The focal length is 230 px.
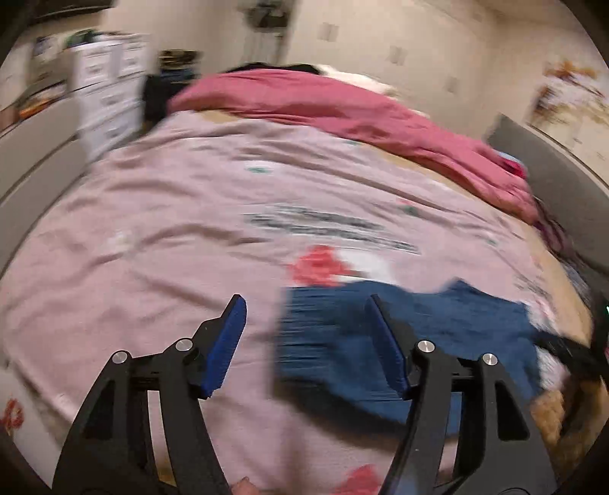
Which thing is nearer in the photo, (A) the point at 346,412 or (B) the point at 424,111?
(A) the point at 346,412

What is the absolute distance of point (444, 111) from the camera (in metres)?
2.18

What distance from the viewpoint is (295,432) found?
0.15 m

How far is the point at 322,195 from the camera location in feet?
1.24

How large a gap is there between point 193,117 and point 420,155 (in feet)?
2.54

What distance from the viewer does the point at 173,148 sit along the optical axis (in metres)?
0.35

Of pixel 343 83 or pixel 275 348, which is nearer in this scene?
pixel 275 348

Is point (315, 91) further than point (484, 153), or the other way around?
point (484, 153)

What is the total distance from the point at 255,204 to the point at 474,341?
0.37 meters

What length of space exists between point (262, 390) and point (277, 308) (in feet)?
0.28

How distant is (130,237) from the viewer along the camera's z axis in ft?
0.75

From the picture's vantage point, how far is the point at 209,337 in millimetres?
77

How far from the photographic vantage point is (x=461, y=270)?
367 mm

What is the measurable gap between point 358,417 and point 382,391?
0.102 feet

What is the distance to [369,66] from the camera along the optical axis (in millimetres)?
1948

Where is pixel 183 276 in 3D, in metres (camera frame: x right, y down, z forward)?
(-0.122, 0.034, 0.214)

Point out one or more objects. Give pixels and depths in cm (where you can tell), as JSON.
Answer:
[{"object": "pants", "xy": [335, 342], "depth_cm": 16.9}, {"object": "grey headboard", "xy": [552, 167]}, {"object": "red quilt", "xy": [342, 110], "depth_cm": 70.7}]

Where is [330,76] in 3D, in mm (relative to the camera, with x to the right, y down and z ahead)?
(144, -871, 1001)
